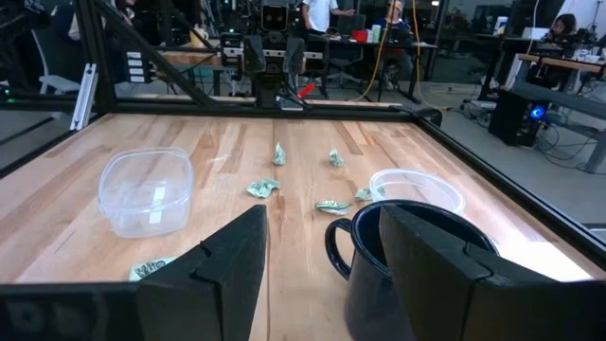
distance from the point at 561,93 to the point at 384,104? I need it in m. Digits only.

3.052

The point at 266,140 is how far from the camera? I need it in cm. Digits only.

59.2

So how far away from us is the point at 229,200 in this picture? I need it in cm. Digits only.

40.2

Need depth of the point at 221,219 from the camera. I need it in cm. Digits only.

36.3

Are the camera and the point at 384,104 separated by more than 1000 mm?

no

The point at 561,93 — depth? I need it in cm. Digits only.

286.7

